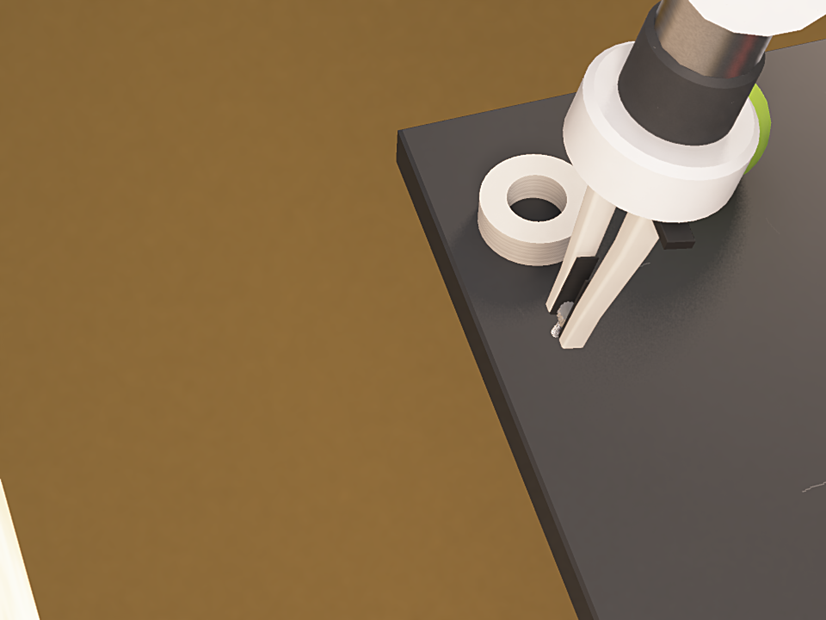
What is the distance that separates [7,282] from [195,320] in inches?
6.58

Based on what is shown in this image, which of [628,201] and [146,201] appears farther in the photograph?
[146,201]

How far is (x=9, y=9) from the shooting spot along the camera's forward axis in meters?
2.84

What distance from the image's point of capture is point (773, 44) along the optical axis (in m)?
2.85

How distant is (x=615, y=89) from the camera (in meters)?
1.37

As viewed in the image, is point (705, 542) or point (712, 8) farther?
point (705, 542)

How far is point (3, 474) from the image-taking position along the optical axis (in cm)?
252.6

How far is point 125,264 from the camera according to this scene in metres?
2.66

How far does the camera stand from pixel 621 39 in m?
2.84

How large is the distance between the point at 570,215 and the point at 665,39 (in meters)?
0.30

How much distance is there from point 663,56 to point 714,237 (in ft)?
1.04

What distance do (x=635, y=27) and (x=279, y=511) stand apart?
0.63 meters

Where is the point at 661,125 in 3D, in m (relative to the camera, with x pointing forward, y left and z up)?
(1.353, -0.109, 0.081)

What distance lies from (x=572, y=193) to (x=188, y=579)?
0.93m

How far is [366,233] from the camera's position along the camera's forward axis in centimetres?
269.3

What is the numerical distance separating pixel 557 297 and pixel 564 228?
0.13 meters

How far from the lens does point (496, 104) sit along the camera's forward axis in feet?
9.15

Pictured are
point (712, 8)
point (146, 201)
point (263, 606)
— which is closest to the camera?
point (712, 8)

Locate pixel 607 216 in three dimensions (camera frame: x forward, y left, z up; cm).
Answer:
(145.5, -9.2, 4.4)

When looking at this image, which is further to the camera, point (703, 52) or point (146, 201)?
point (146, 201)

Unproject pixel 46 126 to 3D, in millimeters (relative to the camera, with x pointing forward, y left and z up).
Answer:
(2753, 326, 164)

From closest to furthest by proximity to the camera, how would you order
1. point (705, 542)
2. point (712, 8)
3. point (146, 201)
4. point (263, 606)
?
point (712, 8)
point (705, 542)
point (263, 606)
point (146, 201)

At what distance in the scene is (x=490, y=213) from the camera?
5.311ft
